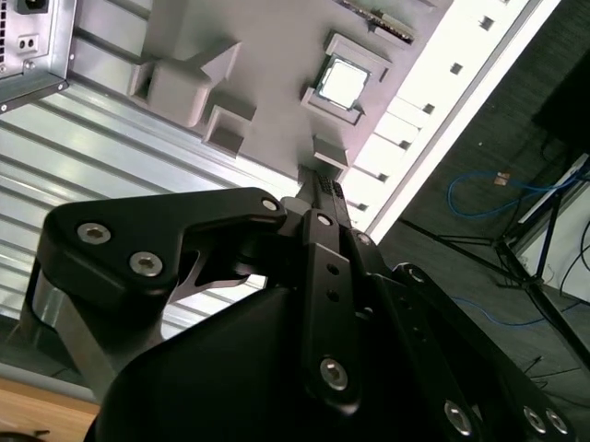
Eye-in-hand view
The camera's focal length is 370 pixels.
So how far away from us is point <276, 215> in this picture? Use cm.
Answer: Approximately 11.2 cm.
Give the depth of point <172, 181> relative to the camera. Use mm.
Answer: I'd say 389 mm.
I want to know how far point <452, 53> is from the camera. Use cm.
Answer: Approximately 31.4 cm.
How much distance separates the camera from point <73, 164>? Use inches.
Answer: 15.1 in or so.
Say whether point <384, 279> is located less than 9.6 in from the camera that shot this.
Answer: Yes.
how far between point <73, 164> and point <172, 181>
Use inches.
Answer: They're about 4.2 in apart.
